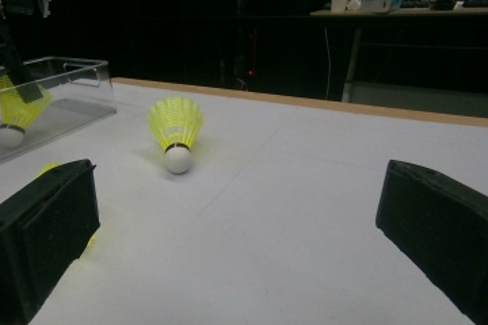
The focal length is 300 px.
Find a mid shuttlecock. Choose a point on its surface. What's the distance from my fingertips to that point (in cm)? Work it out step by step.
Where the fingertips would meet: at (235, 179), depth ≈ 11.2 cm
Mid shuttlecock: at (176, 133), depth ≈ 30.2 cm
Forward = object depth - fingertip depth = 30.2 - 11.2 = 19.0 cm
Right of the fingertips ≈ -4.5 cm
Down from the fingertips ≈ -3.6 cm
Distance = sqrt(forward^2 + right^2 + down^2) = sqrt(19.0^2 + (-4.5)^2 + (-3.6)^2) = 19.9 cm
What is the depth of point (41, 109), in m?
0.359
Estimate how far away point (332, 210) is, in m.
0.240
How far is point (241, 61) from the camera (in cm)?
175.5
